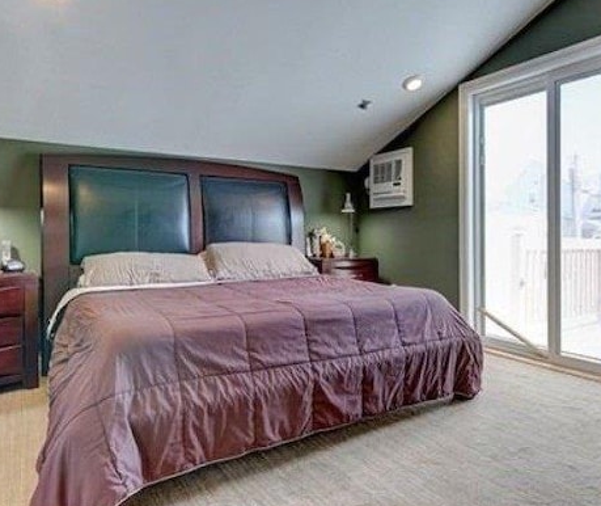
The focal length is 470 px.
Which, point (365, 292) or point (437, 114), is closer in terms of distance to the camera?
point (365, 292)

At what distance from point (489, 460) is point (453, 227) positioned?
247cm

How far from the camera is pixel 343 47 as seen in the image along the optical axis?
3.40m

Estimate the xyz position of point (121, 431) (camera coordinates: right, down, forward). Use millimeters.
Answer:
(-642, 636, 1743)

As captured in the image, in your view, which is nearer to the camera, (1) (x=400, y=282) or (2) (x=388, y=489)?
(2) (x=388, y=489)

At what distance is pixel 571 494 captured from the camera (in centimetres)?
193

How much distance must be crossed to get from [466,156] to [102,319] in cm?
333

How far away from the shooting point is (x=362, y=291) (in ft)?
9.37

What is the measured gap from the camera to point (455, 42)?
3.60 meters

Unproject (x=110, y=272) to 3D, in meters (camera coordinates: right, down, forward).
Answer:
(-1.33, 0.13, 3.33)

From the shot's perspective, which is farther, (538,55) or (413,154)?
(413,154)

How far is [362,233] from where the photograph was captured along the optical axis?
213 inches

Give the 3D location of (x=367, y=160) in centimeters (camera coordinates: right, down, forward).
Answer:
(75, -104, 515)

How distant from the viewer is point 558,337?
3.64m

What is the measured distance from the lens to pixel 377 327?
2513 millimetres

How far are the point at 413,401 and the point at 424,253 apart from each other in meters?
2.21

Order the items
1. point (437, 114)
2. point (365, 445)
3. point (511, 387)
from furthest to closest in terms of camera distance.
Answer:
point (437, 114) → point (511, 387) → point (365, 445)

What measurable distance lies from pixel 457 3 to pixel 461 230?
6.23ft

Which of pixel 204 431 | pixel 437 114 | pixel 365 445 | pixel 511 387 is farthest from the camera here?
pixel 437 114

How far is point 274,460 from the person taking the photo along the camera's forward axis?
2267 mm

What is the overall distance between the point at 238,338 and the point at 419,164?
319cm

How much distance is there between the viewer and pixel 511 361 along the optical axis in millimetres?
3860

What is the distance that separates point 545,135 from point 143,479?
141 inches
